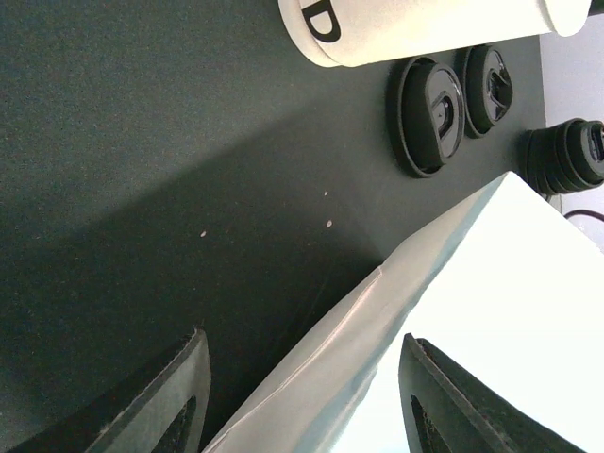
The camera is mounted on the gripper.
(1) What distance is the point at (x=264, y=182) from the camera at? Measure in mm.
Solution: 174 mm.
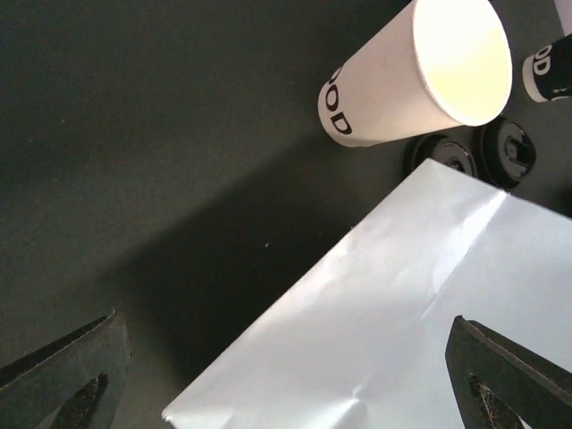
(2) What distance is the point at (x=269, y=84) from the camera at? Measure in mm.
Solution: 263 mm.
